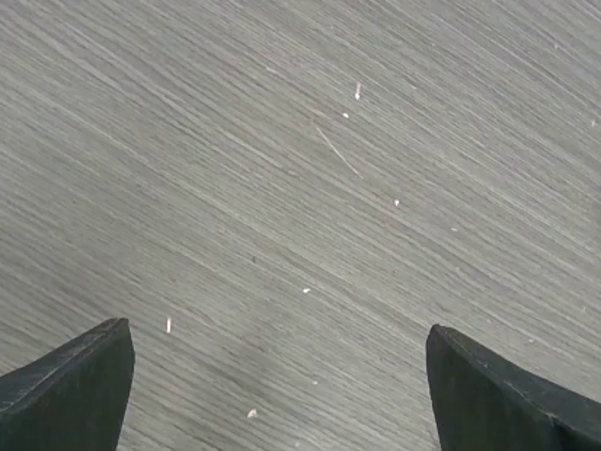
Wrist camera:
Operator: Distance from camera: which is greater, the point at (562, 162) or the point at (89, 95)?
[a] the point at (89, 95)
[b] the point at (562, 162)
Robot: b
Operator: Distance from camera: which is greater, the point at (592, 56) or the point at (373, 441)?
[a] the point at (592, 56)
[b] the point at (373, 441)
Robot: a
Operator: Distance from camera: which is greater, the point at (520, 25) or the point at (419, 179)?
[a] the point at (419, 179)
[b] the point at (520, 25)
Robot: b
Operator: Let me know whether the point at (568, 234) is farther from the camera than 0.5 metres.
[a] No
[b] Yes
Robot: a
